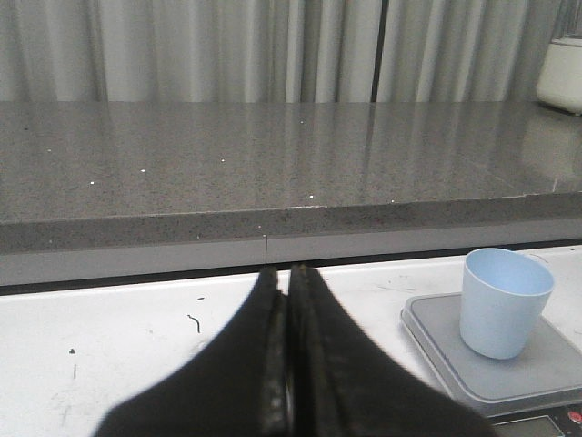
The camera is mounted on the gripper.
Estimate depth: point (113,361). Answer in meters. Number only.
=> 0.45
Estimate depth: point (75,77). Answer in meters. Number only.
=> 1.05
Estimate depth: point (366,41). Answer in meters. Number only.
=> 1.14
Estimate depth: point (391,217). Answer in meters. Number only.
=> 0.61
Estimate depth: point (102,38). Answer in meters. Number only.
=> 1.03
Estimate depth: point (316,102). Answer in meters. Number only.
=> 1.17
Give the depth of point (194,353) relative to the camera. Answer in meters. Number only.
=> 0.47
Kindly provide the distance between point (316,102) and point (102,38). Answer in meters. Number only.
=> 0.53
